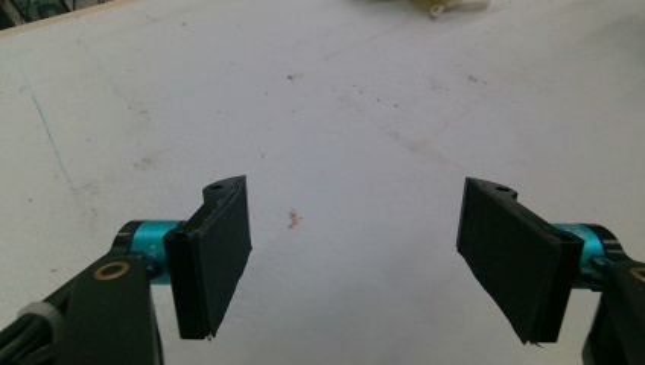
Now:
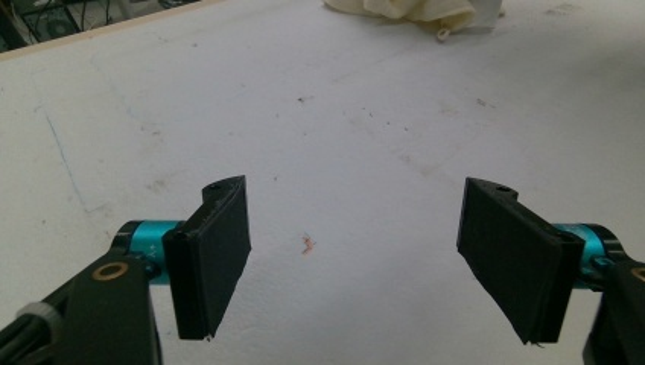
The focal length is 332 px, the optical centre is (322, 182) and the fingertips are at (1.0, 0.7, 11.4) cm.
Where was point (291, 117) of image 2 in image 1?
[280, 95]
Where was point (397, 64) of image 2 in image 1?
[389, 41]
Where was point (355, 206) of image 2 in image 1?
[342, 182]
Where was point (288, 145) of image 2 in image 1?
[276, 122]
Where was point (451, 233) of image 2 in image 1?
[445, 220]
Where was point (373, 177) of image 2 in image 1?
[361, 153]
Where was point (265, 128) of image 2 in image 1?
[253, 106]
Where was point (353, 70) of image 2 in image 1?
[344, 48]
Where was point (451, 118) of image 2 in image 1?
[442, 94]
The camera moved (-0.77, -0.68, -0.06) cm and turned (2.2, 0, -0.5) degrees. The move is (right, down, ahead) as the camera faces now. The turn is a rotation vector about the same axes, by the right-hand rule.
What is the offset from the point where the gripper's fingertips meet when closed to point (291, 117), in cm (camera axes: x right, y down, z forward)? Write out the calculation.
In image 1: (280, 95)
Lens distortion: small
Corrected for the turn = (280, 95) rotated by (-2.2, 0, 0.5) degrees = (281, 108)
Parallax in x = 281 - 291 = -10 px
Pixels from centre = 281 - 322 = -41 px
Depth = (focal length · move right - pixels from centre · move ahead) / parallax = (332 · (-0.77) - (-41) · (-0.06)) / (-10) = (-255.64 - 2.46) / (-10) = -258.1 / (-10) = 25.8 cm
Right of the camera = (x - centre x) · depth / focal length = (291 - 322) · 25.8 / 332 = -2.4 cm
Down from the camera = (y - centre y) · depth / focal length = (117 - 182) · 25.8 / 332 = -5.1 cm
From the fingertips = (right, down, depth) - fingertips = (-2.4, -5.1, 25.8) - (1.0, 0.7, 11.4) = (-3.4, -5.8, 14.4) cm
Between the fingers? no
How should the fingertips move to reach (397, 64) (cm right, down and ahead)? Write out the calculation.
In image 1: (389, 41)
Lens distortion: small
Corrected for the turn = (389, 41) rotated by (-2.2, 0, 0.5) degrees = (389, 56)
Parallax in x = 389 - 397 = -8 px, too small to triangulate
Estimated depth ≈ 31.0 cm
Right of the camera = (x - centre x) · depth / focal length = (397 - 322) · 31.0 / 332 = 7.0 cm
Down from the camera = (y - centre y) · depth / focal length = (64 - 182) · 31.0 / 332 = -11.0 cm
From the fingertips = (right, down, depth) - fingertips = (7.0, -11.0, 31.0) - (1.0, 0.7, 11.4) = (6.0, -11.7, 19.6) cm
Between the fingers? no
